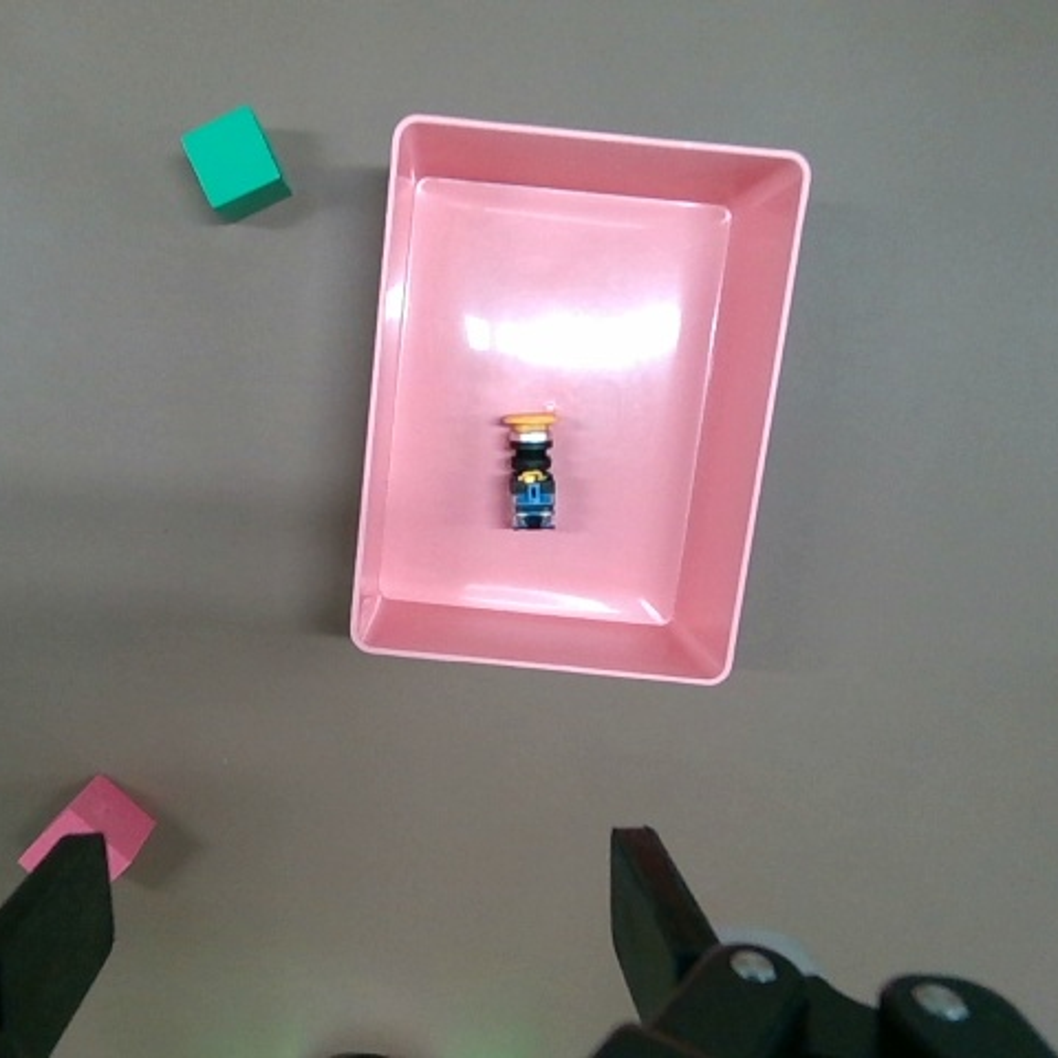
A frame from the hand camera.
Question: Someone facing the camera is told to glance toward the green cube at (232, 159). With 12 o'clock straight ahead, should they glance nearer 3 o'clock or 9 o'clock?
Answer: 3 o'clock

Question: If the photo were flipped horizontally, which side would the green cube at (232, 159) be on, right or left?
Answer: right

